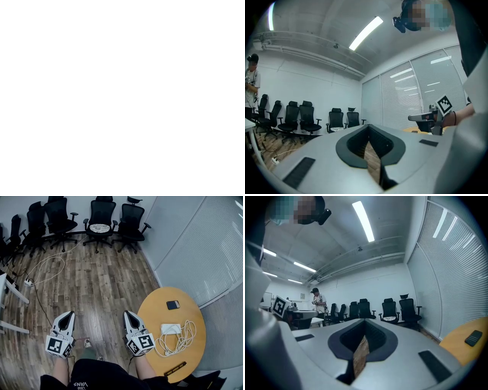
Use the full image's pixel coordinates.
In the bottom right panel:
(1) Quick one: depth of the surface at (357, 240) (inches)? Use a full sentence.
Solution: The surface at (357, 240) is at a depth of 81.1in.
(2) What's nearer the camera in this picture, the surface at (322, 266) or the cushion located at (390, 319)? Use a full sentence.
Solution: Of the surface at (322, 266) and the cushion located at (390, 319), the lower depth value goes to the cushion located at (390, 319).
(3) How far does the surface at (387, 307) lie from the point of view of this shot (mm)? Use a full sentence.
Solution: The range from the camera to the surface at (387, 307) is 2002mm.
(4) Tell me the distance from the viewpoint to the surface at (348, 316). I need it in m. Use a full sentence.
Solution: The distance between the lens and the surface at (348, 316) is 2.679m.
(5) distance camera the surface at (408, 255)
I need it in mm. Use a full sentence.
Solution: Relative to the camera, the surface at (408, 255) sits at a depth of 1569mm.
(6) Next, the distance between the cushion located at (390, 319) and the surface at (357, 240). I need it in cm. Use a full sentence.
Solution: Taking depth into account, the cushion located at (390, 319) and the surface at (357, 240) are 335.1cm apart.
